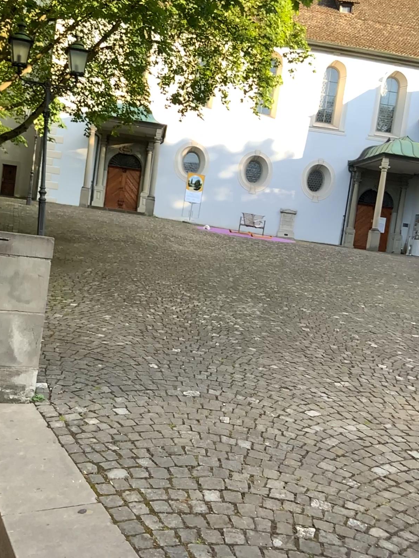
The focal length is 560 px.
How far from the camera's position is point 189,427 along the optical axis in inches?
117

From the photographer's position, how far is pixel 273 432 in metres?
3.09

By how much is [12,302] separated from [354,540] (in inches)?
80.4

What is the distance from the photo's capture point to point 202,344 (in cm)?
491

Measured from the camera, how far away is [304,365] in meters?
4.74

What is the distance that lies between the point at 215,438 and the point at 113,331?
7.22ft

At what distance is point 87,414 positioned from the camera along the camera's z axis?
117 inches

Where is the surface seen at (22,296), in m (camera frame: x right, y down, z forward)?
(-1.03, 0.10, 3.07)

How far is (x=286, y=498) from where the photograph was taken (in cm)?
235

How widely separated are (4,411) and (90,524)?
117 cm

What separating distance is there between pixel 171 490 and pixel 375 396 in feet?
7.49

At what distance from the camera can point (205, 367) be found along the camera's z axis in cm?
422

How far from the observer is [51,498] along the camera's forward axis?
2040mm

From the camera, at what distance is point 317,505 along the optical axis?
2324 millimetres

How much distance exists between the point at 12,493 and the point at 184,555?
0.69m

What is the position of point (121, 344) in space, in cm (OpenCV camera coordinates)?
(-71, 53, 453)

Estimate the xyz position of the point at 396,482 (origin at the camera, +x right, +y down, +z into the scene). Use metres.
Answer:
(0.88, 0.96, 2.68)
